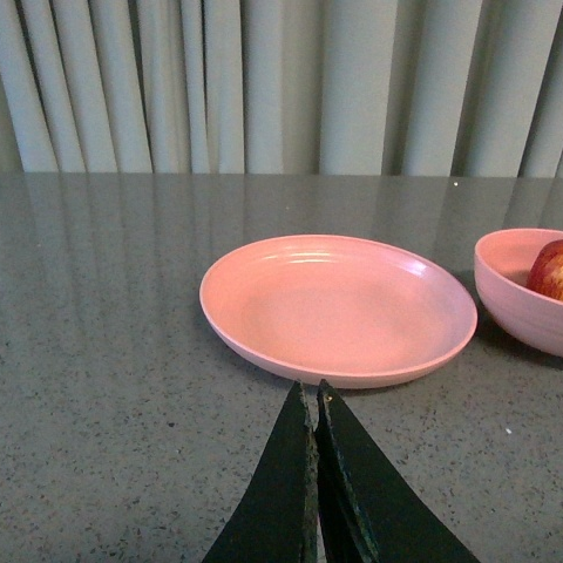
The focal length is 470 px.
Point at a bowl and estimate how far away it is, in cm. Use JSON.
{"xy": [562, 329], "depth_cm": 28.0}
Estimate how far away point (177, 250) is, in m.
0.47
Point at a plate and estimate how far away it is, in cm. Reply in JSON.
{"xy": [357, 313], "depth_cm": 35.2}
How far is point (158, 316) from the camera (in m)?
0.35
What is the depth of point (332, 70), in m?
0.66
